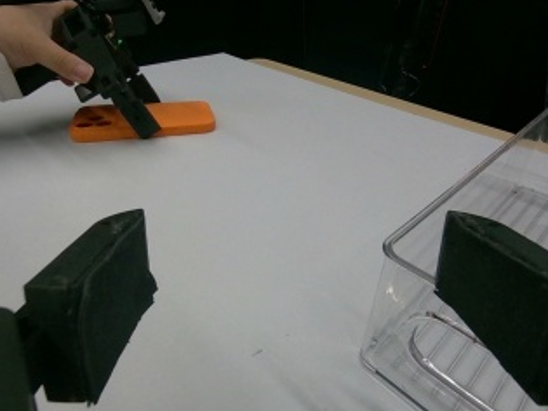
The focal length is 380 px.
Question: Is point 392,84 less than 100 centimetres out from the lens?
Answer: Nope

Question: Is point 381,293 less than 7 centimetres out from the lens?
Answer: Nope

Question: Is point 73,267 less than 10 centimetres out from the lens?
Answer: Yep

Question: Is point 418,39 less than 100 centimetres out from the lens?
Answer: Nope

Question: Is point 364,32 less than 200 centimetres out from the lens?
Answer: Yep

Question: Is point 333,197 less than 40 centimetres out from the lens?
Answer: Yep

